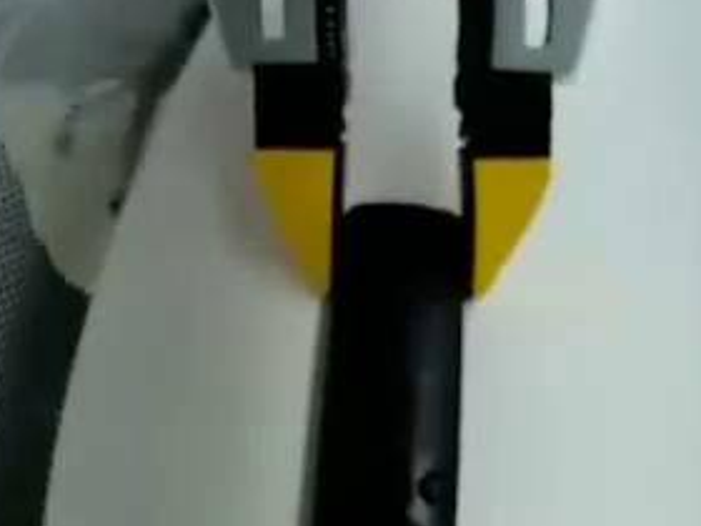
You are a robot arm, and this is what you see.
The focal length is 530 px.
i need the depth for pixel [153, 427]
Approximately 147 millimeters.
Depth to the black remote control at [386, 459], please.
I'd say 129 millimeters.
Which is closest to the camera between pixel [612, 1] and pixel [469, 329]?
Pixel [469, 329] is nearer.
